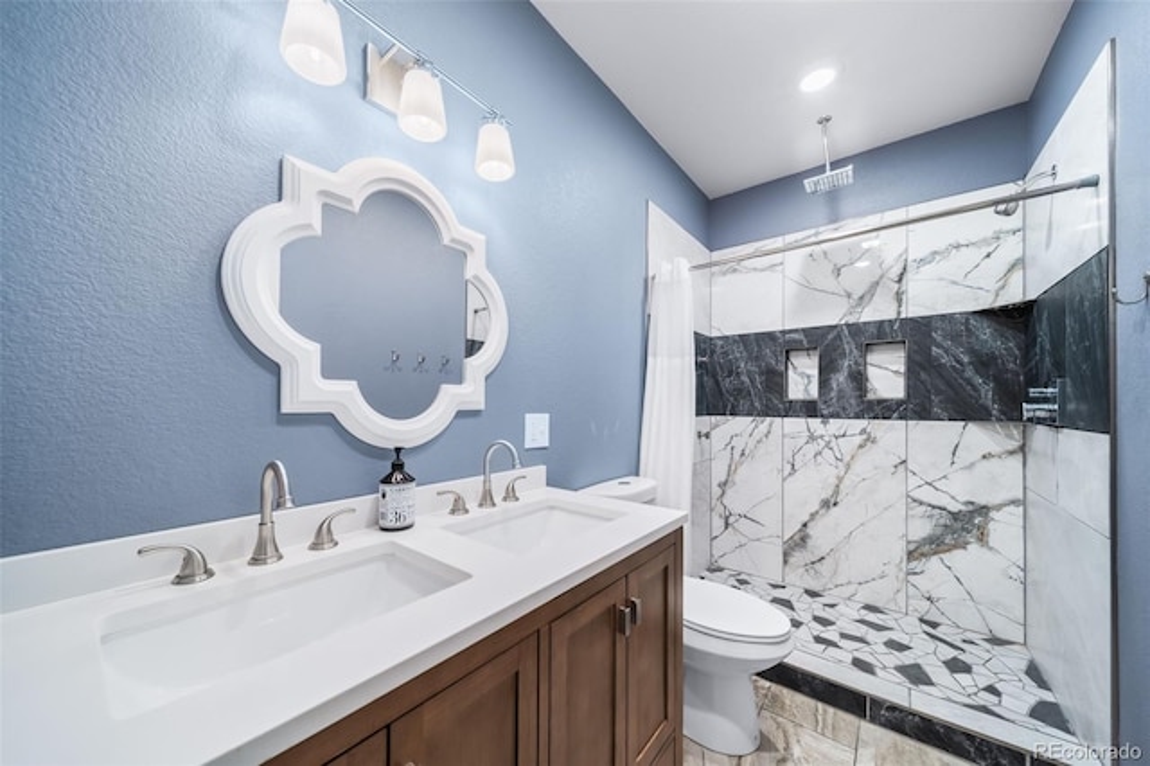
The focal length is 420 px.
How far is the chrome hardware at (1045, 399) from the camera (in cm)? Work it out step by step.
Edge pixels: (1056, 377), (1056, 425)
True size ≈ 19.7 cm
Apparent size = 425 - 377 = 48 px
Depth = focal length · true size / apparent size = 420 · 19.7 / 48 = 172.4 cm
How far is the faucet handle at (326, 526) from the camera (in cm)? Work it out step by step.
Edge pixels: (307, 548), (354, 508)
True size ≈ 13.7 cm
Apparent size = √((354 - 307)² + (548 - 508)²) = 62 px
Depth = focal length · true size / apparent size = 420 · 13.7 / 62 = 92.8 cm
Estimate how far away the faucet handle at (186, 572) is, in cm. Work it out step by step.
Edge pixels: (136, 554), (204, 554)
True size ≈ 12.4 cm
Apparent size = 204 - 136 = 68 px
Depth = focal length · true size / apparent size = 420 · 12.4 / 68 = 76.6 cm
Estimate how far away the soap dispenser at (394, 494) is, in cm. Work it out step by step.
Edge pixels: (397, 447), (396, 531)
True size ≈ 20.8 cm
Apparent size = √((397 - 396)² + (531 - 447)²) = 84 px
Depth = focal length · true size / apparent size = 420 · 20.8 / 84 = 104.0 cm
